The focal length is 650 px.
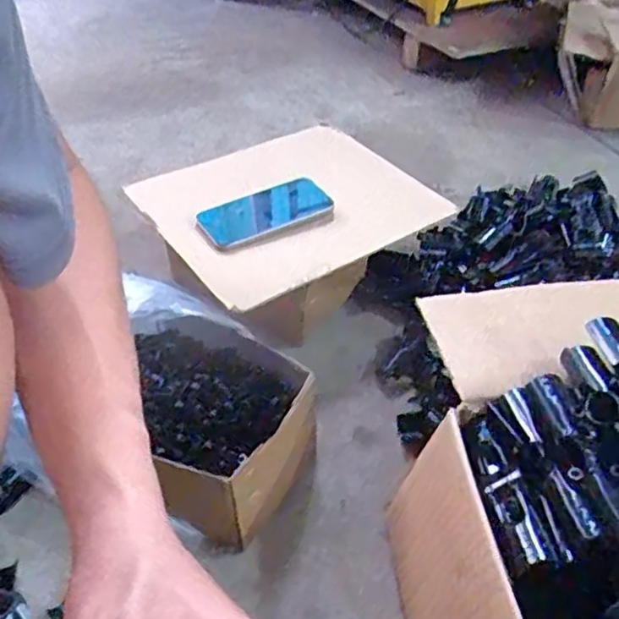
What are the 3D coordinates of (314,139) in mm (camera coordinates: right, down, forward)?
(6, -226, 864)

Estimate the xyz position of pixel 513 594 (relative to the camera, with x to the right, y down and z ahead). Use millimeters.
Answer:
(124, 173, 395)

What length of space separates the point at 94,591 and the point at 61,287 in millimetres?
155

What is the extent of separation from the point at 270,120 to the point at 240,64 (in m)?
0.23

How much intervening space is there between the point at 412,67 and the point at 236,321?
880 millimetres

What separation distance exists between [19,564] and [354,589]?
0.919 feet

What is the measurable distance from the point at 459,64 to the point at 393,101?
14.3 cm

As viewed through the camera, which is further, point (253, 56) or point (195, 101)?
point (253, 56)

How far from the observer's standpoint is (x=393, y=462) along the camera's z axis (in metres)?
0.63

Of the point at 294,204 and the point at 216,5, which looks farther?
the point at 216,5

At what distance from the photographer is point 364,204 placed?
0.74 metres

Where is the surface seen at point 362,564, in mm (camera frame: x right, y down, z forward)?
(45, 217, 553)

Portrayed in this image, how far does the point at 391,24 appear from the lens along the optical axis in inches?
55.00

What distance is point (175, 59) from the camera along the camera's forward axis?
149.6 centimetres

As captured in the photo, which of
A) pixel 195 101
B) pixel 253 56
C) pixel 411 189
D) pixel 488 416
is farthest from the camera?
pixel 253 56

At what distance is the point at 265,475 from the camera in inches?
22.01

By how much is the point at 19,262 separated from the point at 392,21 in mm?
1309

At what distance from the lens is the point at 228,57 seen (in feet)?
4.67

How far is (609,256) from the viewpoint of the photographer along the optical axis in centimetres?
78.8

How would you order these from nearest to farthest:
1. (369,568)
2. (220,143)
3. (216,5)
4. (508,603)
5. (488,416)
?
1. (508,603)
2. (488,416)
3. (369,568)
4. (220,143)
5. (216,5)

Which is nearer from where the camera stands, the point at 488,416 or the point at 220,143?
the point at 488,416

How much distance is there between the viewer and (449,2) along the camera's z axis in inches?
49.48

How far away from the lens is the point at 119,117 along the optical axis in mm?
1175
